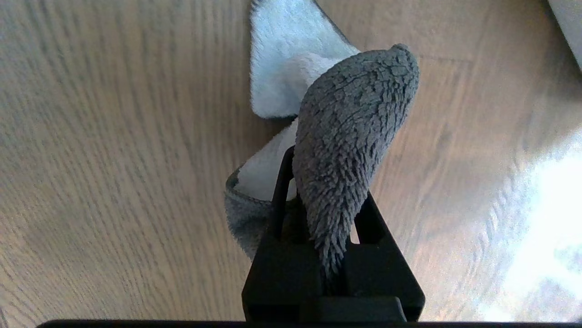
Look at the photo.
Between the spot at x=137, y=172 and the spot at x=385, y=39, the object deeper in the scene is the spot at x=385, y=39.
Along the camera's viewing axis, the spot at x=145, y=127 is 18.8 cm out.
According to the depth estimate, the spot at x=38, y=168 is 17.3 cm from the camera.
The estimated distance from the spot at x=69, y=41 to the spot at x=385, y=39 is 21.2 cm.
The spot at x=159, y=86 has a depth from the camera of 18.3 cm.
